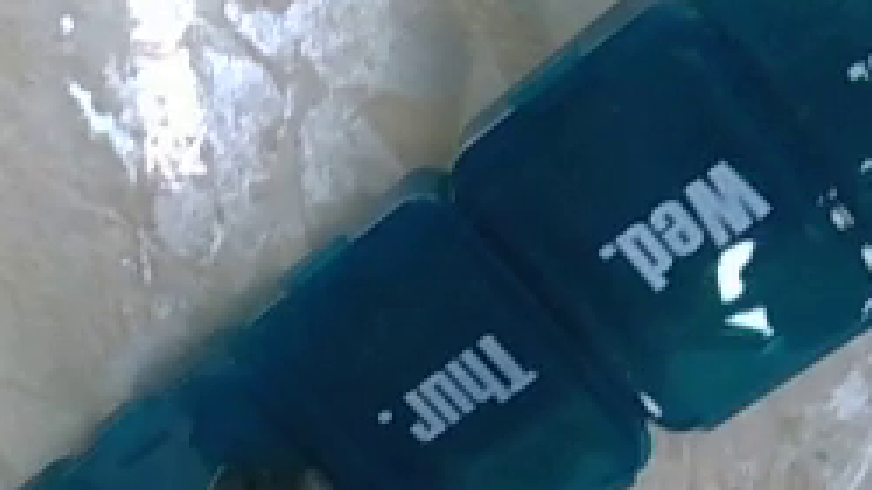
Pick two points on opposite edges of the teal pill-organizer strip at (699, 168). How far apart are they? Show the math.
Real size ≈ 3.9 cm
Endpoints: (592, 28), (835, 345)
Size in the image = sqrt((835 - 592)^2 + (345 - 28)^2) = 399 px
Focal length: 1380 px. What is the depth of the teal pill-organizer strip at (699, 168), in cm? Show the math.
Distance from the camera = focal length * real size / size in the image = 1380 * 3.9 / 399 = 13.5 cm
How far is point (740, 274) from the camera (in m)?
0.13
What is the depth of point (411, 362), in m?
0.14
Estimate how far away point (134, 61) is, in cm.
15.9
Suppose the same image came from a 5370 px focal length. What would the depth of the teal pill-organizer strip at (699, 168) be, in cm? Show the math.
Distance from the camera = focal length * real size / size in the image = 5370 * 3.9 / 399 = 52.5 cm
